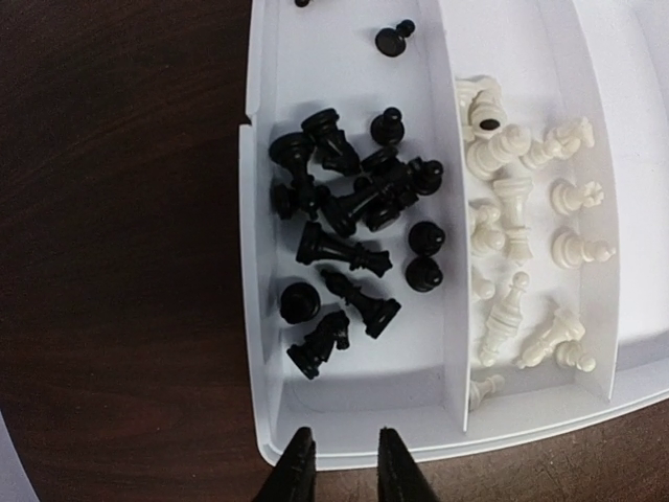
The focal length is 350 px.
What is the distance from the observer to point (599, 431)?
0.165 meters

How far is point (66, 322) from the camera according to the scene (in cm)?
16.2

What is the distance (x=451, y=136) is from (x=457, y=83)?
3.3cm

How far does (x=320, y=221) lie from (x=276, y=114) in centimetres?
5.8

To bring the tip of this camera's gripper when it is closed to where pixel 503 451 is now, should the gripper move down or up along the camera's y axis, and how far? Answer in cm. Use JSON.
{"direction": "down", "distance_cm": 5.4}

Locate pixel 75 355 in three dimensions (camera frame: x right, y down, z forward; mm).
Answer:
(-159, 56, 162)

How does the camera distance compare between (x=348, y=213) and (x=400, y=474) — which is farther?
(x=348, y=213)

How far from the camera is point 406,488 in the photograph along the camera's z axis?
0.204 ft

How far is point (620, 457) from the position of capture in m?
0.165

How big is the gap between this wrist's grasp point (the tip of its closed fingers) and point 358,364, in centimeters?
6.7

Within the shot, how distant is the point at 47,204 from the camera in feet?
0.525

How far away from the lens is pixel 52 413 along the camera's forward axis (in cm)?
16.3

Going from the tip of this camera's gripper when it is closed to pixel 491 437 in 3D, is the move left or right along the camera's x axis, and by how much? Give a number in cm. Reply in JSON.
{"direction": "right", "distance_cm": 5.9}

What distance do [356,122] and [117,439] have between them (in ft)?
0.735

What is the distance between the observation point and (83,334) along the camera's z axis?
0.162m

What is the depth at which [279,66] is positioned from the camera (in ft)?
0.510

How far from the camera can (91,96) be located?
6.26 inches

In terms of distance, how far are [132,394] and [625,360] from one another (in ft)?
0.949

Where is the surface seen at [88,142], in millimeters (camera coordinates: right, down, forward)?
(-149, -69, 160)

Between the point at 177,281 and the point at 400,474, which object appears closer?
the point at 400,474

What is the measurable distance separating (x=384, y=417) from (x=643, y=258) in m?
0.179

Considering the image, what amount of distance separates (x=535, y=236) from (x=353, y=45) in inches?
5.20

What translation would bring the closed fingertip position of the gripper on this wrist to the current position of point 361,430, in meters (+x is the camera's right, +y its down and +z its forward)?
(0.006, 0.021, 0.049)

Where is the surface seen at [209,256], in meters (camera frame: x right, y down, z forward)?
(-0.065, -0.002, 0.161)
